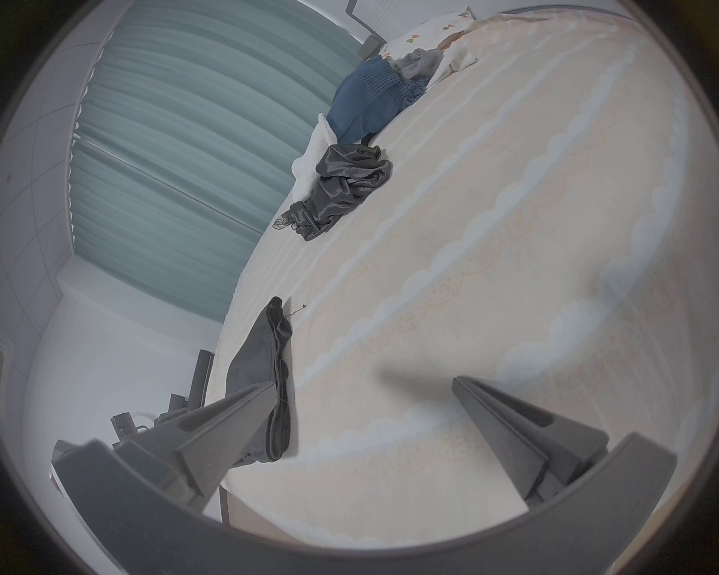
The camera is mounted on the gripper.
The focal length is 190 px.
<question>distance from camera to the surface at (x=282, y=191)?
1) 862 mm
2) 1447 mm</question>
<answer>2</answer>
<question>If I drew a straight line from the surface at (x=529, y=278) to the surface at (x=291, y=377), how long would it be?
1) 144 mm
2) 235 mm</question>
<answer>2</answer>
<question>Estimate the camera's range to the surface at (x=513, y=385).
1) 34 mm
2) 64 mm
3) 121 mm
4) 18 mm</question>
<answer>2</answer>
